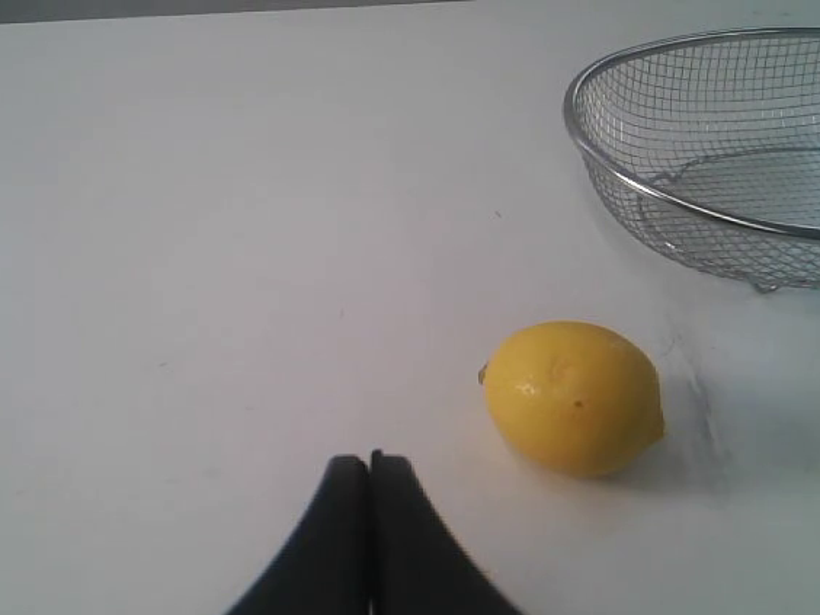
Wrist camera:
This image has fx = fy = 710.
**Question:** Would you mind estimating how wide the lemon seen at 573,396 is?
**Answer:** The real width of the lemon seen at 573,396 is roughly 5.8 centimeters.

